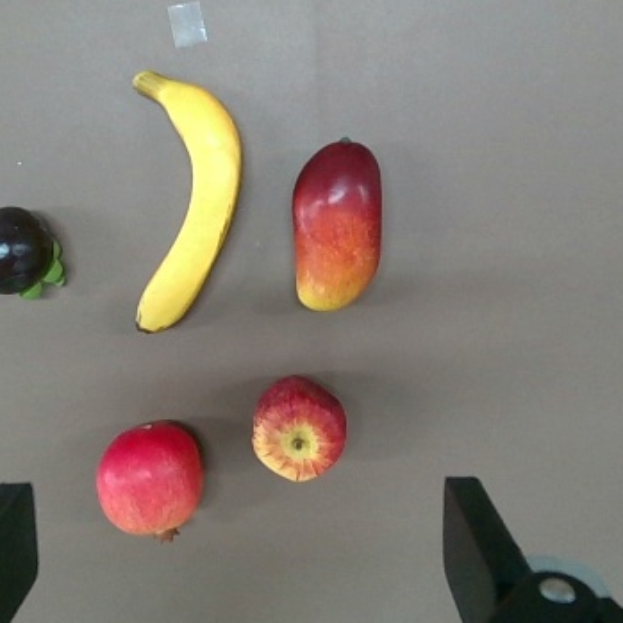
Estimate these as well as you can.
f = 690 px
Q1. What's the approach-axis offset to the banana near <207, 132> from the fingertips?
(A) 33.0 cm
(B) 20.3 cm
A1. (A) 33.0 cm

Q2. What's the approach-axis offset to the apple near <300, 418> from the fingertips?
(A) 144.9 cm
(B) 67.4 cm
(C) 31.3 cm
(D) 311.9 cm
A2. (C) 31.3 cm

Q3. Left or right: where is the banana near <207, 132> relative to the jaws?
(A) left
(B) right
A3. (A) left

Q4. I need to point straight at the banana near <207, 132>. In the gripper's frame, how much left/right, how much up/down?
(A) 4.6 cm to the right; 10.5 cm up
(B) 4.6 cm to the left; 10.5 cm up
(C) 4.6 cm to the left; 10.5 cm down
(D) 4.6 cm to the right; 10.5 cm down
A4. (B) 4.6 cm to the left; 10.5 cm up

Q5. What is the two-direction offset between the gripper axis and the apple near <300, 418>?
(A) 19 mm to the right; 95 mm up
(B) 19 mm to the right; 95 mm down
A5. (B) 19 mm to the right; 95 mm down

